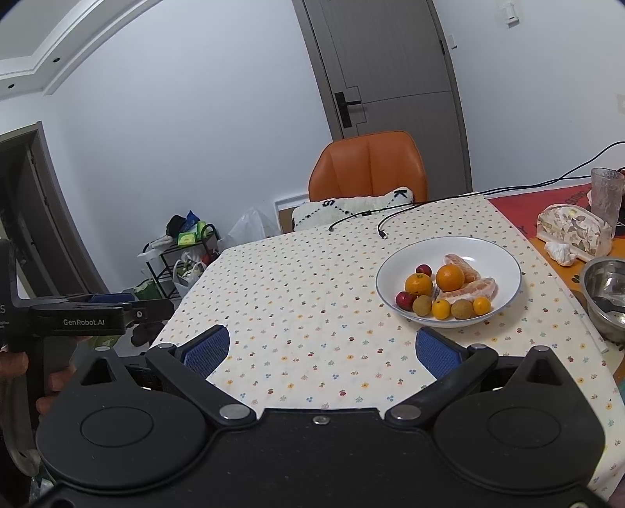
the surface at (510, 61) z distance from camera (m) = 0.834
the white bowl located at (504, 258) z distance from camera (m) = 0.365
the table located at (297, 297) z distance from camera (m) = 0.493
